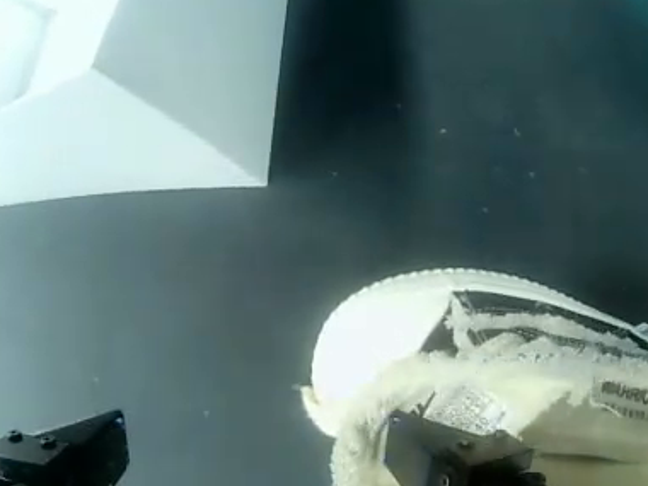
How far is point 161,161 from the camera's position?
169 millimetres

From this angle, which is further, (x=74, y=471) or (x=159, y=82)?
(x=159, y=82)

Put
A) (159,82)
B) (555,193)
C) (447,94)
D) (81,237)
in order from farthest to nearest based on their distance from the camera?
(81,237) → (447,94) → (555,193) → (159,82)

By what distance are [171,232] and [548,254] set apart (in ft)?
0.776

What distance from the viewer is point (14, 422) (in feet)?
0.813

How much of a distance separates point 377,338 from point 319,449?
0.296 ft

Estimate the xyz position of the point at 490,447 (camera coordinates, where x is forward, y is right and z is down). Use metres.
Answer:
(0.069, 0.042, 0.045)

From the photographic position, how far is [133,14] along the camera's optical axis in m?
0.088

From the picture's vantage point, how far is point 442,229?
0.634 feet

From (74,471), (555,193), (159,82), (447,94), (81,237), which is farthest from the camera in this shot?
(81,237)

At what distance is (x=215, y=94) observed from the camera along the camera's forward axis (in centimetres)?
14.7

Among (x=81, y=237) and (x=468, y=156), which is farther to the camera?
(x=81, y=237)

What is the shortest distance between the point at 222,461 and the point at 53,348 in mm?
185

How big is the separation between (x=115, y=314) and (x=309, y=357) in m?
0.149

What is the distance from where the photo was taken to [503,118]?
19.4cm

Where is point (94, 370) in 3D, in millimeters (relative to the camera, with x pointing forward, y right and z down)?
(228, -178, 98)

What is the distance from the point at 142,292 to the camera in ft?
0.740

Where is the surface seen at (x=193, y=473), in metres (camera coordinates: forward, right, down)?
(0.200, -0.085, 0.159)

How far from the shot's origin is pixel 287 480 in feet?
0.617

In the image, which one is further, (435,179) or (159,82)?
(435,179)

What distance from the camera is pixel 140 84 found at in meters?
0.099

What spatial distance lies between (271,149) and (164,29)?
119 mm

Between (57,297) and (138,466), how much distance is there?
16.1 cm
